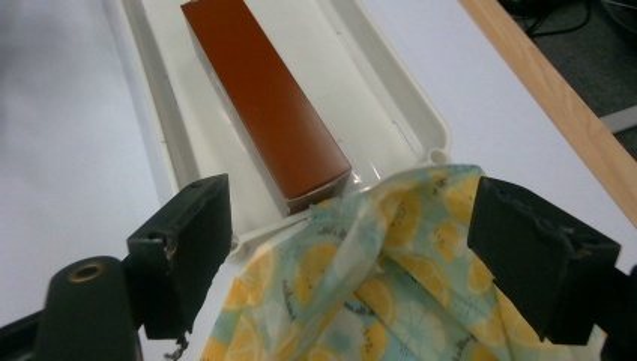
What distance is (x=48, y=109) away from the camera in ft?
0.87

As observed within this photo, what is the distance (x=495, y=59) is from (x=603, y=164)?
0.498 feet

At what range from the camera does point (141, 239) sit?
2.44 inches

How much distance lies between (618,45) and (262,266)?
1821 millimetres

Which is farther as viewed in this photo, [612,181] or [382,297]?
[612,181]

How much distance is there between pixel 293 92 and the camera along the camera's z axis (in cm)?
23.0

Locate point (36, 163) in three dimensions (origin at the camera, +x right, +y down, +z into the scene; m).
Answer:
(-0.215, -0.013, 0.247)

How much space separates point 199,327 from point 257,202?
94 mm

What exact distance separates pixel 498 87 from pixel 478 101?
0.03 m

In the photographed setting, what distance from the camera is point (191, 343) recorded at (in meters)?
0.21

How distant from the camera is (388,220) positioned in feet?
0.57

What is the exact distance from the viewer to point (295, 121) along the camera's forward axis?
22.1cm

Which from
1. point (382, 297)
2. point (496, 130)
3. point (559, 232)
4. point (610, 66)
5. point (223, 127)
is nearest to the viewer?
point (559, 232)

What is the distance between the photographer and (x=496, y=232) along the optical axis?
0.08 metres

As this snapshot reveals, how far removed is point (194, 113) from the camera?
0.914 feet

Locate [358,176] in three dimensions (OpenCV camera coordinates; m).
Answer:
(0.033, -0.003, 0.271)

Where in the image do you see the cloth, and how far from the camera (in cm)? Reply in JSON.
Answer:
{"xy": [376, 294], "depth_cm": 23.2}

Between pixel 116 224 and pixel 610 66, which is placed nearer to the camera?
pixel 116 224
